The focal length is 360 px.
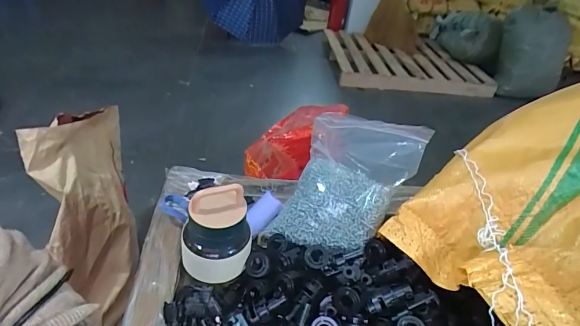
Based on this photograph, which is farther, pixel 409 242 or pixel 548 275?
pixel 409 242

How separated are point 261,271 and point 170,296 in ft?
0.334

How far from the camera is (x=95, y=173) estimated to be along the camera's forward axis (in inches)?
32.49

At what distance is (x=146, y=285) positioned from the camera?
40.1 centimetres

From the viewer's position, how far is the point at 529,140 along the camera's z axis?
41.1 cm

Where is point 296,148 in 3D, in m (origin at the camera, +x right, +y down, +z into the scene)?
(0.016, -0.033, 0.847)

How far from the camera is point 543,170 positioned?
391 millimetres

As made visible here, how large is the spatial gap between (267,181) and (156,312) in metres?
0.235

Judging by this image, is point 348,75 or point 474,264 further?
point 348,75

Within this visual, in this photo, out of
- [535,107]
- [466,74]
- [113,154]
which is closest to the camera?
[535,107]

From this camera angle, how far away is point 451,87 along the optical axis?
8.364 feet

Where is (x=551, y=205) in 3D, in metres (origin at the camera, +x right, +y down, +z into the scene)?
(0.283, 0.046, 0.389)

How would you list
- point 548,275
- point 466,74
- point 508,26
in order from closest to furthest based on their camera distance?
1. point 548,275
2. point 508,26
3. point 466,74

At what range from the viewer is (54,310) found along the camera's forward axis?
0.276 metres

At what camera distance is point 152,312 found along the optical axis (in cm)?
37.7

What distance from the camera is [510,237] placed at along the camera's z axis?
40.3 centimetres

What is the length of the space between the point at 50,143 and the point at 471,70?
2.609m

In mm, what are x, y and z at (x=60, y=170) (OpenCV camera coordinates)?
(-466, 16, 731)

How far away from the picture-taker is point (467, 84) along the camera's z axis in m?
2.525

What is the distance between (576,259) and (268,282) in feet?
0.960

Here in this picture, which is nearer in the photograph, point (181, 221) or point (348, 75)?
point (181, 221)

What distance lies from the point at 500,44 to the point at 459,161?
92.53 inches

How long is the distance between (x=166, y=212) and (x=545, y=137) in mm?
461
